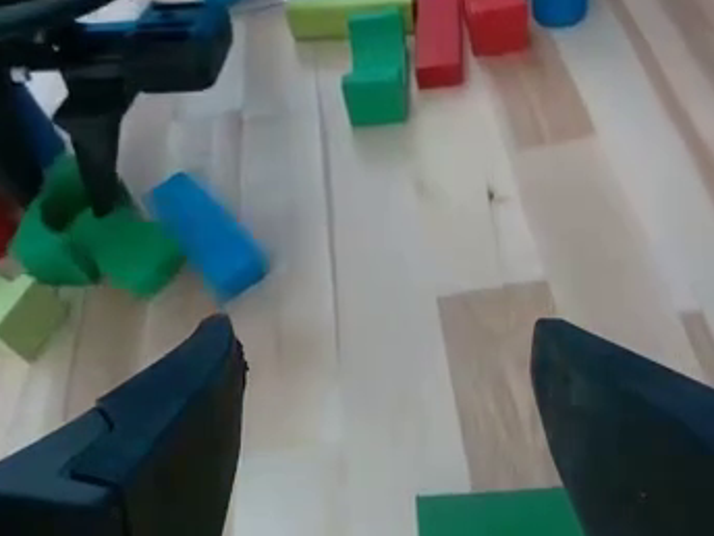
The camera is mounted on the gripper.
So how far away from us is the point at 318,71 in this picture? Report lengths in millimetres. The point at 318,71 sits about 385 millimetres away.
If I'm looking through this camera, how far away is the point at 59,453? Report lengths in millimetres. 63 millimetres.
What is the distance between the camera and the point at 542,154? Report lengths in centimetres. Estimated at 32.2 centimetres.
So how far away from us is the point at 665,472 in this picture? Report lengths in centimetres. Close to 7.4 centimetres.
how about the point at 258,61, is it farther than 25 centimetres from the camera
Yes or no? yes
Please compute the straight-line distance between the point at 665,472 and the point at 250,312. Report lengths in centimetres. Straight line: 23.9 centimetres.
